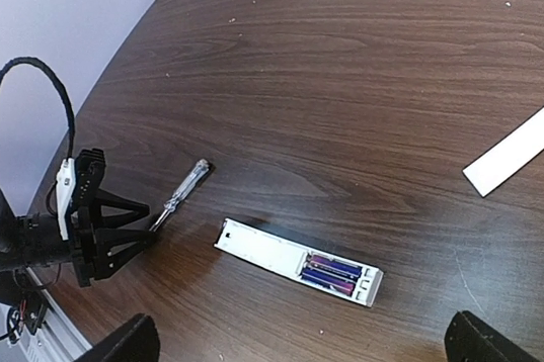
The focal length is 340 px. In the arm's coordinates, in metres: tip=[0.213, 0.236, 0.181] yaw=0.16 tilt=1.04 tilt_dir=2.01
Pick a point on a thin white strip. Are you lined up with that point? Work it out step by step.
Thin white strip: at (517, 150)
Where the gripper would land if lowered straight down: (400, 339)
Offset right in the picture: about 0.123 m
Offset up in the picture: about 0.134 m
Picture right, in the arm's axes = (cos(yaw), sin(yaw)) = (cos(0.16), sin(0.16)) = (0.987, 0.159)
Picture up, in the arm's axes = (-sin(yaw), cos(yaw)) = (-0.159, 0.987)
Move = offset right * picture right + offset up * picture up = 0.123 * (0.987, 0.159) + 0.134 * (-0.159, 0.987) = (0.100, 0.152) m
Goal = tip + move = (0.213, 0.236) + (0.100, 0.152) = (0.313, 0.388) m
Length of the move = sqrt(0.100^2 + 0.152^2) = 0.182 m
Lined up (within 0.02 m)? 0.182 >= 0.02, so no
